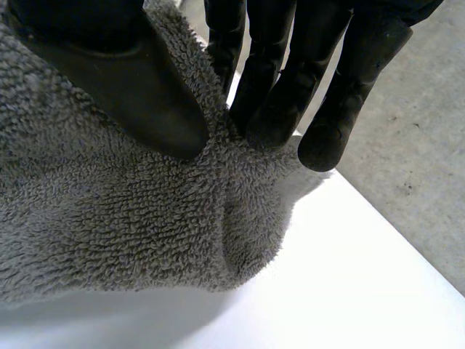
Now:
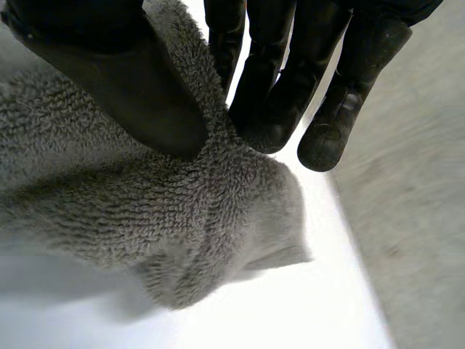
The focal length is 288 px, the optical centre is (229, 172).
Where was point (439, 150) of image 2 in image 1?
[404, 66]
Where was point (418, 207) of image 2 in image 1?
[411, 132]
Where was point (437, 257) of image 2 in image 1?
[452, 174]
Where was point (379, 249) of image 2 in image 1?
[392, 193]
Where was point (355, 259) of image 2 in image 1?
[372, 214]
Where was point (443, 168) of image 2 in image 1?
[417, 82]
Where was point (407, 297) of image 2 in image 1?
[442, 228]
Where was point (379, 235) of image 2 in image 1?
[385, 178]
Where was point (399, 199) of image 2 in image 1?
[388, 133]
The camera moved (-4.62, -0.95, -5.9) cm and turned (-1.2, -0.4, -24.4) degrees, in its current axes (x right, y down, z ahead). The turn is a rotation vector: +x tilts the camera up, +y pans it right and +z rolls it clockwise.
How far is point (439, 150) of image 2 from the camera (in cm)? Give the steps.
Match in image 1: (404, 66)
Lens distortion: small
Corrected for the turn = (404, 66) rotated by (1.2, 0.4, 24.4) degrees = (437, 142)
Shift in y = 142 − 150 = -8 px, too small to triangulate
Depth by eye ≈ 57.6 cm
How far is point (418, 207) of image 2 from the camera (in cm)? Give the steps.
Match in image 1: (411, 132)
Lens distortion: small
Corrected for the turn = (411, 132) rotated by (1.2, 0.4, 24.4) degrees = (415, 206)
Shift in x = 415 − 418 = -3 px, too small to triangulate
Depth by eye ≈ 58.6 cm
